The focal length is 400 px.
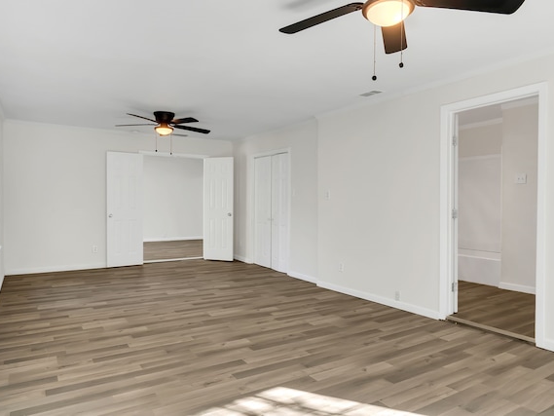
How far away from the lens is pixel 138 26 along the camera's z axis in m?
2.95

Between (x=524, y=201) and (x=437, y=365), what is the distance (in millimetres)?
3517

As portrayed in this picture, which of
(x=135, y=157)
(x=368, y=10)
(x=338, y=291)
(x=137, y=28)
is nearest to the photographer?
(x=368, y=10)

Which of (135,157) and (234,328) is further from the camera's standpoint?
(135,157)

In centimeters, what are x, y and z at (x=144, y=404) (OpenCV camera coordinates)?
(-81, 120, 248)

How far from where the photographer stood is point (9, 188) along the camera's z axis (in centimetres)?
668

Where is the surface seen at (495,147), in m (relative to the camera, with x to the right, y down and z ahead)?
(3.49, -0.96, 6.39)

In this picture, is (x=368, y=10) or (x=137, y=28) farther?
(x=137, y=28)

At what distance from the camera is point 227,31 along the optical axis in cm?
303

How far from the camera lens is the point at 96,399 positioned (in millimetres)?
2542

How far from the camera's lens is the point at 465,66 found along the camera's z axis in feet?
12.5

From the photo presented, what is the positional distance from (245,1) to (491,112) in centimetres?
463

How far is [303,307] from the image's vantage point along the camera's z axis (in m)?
4.81

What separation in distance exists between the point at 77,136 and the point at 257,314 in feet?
16.0

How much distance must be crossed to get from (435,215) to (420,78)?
145 centimetres

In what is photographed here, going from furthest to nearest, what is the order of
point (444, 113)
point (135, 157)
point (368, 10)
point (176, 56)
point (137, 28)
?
point (135, 157)
point (444, 113)
point (176, 56)
point (137, 28)
point (368, 10)

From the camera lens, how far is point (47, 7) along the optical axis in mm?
2681

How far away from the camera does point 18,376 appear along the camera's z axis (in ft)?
9.46

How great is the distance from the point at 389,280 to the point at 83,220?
17.8 feet

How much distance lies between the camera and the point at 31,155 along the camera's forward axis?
6834 millimetres

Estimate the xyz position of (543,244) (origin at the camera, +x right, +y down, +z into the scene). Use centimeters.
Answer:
(229, 31, 342)

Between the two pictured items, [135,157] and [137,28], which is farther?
[135,157]

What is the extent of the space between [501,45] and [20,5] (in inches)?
141
